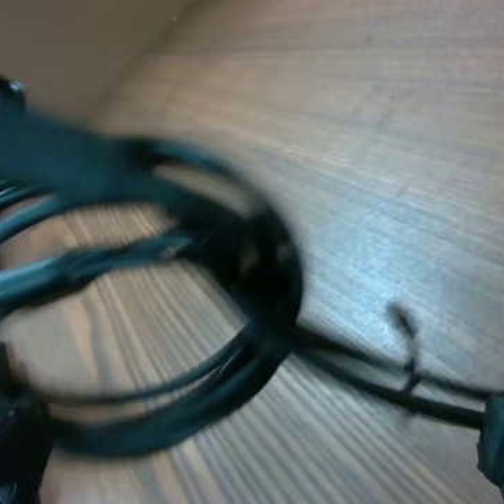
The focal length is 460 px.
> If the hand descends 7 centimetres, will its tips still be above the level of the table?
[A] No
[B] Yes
B
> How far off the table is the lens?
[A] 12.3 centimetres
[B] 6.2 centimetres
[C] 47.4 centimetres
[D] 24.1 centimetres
D
